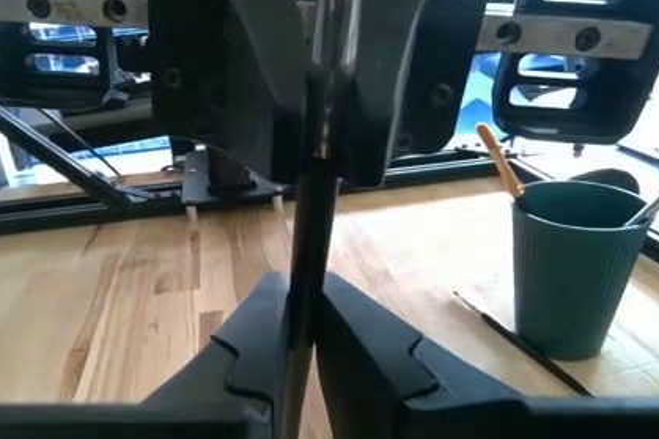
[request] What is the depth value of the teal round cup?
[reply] Seen from the camera, the teal round cup lies at a depth of 12.4 inches.
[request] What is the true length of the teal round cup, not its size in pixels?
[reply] The longest side of the teal round cup is approximately 4.8 inches.
